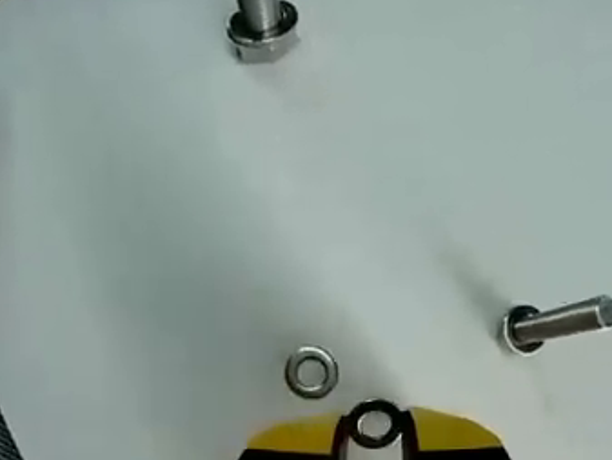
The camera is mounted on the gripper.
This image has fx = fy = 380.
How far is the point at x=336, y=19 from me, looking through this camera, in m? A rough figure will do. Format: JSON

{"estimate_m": 0.20}

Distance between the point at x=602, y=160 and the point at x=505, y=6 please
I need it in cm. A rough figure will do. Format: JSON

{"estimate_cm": 12}

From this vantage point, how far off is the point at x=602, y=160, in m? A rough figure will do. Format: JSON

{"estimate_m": 0.16}

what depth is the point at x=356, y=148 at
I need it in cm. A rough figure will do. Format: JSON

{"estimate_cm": 17}

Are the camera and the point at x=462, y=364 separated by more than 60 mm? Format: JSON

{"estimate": true}

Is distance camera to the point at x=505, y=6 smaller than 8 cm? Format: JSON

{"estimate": false}

